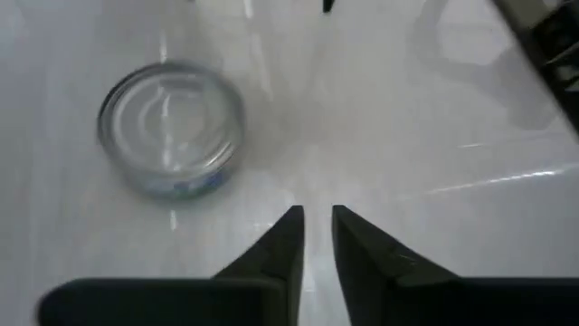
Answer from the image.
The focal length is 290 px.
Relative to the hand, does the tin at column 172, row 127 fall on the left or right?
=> left
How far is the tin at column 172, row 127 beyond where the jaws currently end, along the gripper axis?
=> 78 millimeters
